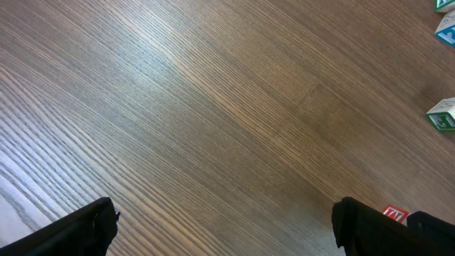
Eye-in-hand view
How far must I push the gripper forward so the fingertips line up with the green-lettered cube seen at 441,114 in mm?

181 millimetres forward.

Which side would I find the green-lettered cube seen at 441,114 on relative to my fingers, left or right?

Looks like right.

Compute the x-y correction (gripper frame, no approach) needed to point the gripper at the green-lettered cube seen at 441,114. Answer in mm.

Shift 253 millimetres right and 32 millimetres down.

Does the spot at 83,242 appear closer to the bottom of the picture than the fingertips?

Yes.

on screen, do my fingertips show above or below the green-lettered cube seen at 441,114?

The fingertips appear below the green-lettered cube seen at 441,114 in the image.

